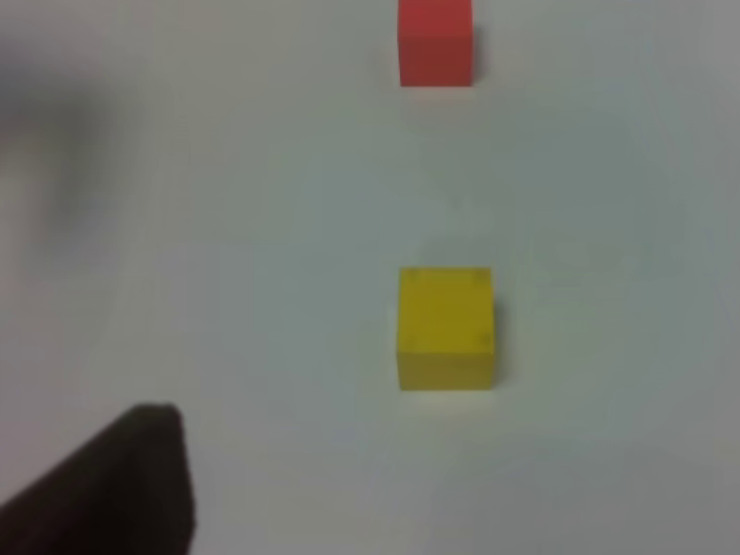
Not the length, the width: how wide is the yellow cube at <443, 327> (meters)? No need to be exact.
0.04m
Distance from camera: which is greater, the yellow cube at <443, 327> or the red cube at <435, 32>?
the red cube
